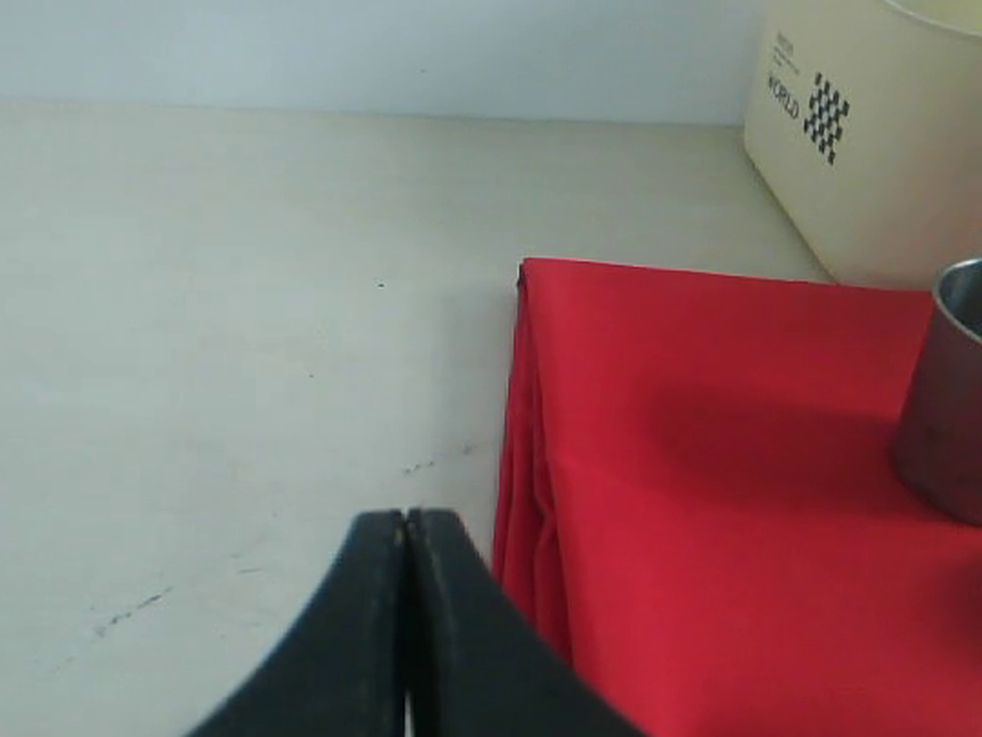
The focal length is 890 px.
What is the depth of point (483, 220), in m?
0.532
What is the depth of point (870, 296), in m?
0.456
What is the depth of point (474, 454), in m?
0.372
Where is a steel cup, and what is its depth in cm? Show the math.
Location: (946, 387)
Endpoints: (937, 280), (937, 507)
Span in pixels = 507 - 280 = 227 px
Physical span ≈ 8.5 cm
Distance = focal length × physical span / span in pixels = 890 × 8.5 / 227 = 33.3 cm
